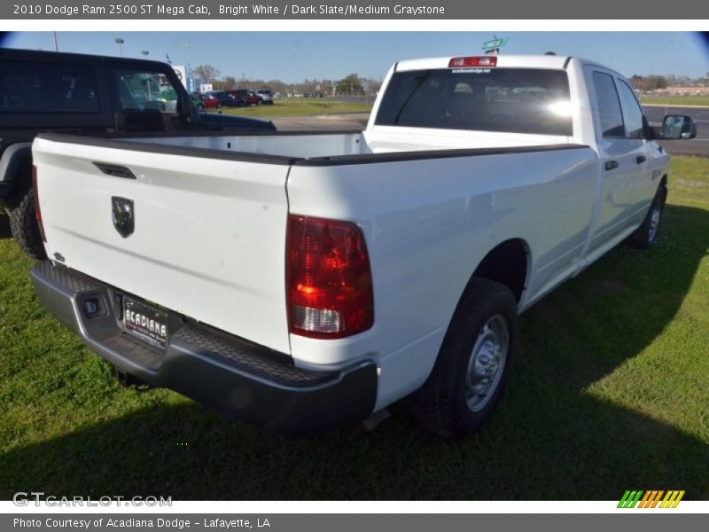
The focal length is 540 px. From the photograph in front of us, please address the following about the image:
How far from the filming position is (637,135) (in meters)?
4.80

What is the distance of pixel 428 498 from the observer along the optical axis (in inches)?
96.2

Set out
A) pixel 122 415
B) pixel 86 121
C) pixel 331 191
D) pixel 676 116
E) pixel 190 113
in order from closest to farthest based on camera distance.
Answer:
pixel 331 191 → pixel 122 415 → pixel 676 116 → pixel 86 121 → pixel 190 113

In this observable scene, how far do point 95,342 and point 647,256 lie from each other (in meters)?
5.59

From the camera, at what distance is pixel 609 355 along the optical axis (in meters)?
3.69

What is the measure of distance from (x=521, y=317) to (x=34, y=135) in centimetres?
499

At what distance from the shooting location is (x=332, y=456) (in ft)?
8.71

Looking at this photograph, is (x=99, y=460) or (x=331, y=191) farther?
(x=99, y=460)

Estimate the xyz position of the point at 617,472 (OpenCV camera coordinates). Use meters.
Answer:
(1.27, 0.99, 2.62)

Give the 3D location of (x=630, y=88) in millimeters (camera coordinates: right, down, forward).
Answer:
(2487, -1600, 4895)

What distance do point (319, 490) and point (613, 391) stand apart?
1.89 meters

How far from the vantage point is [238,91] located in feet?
160

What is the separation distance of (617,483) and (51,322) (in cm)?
376

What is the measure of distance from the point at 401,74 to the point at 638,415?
123 inches

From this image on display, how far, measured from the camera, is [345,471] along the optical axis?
256cm

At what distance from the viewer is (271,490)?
96.1 inches

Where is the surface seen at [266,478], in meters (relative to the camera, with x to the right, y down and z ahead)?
(-0.41, 0.98, 2.50)

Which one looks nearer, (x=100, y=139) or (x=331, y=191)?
(x=331, y=191)

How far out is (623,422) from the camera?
2.97 m

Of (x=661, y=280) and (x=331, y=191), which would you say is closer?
(x=331, y=191)

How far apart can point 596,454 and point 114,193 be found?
2598mm

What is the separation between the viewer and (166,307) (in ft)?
7.56

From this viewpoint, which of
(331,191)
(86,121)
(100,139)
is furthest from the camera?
(86,121)
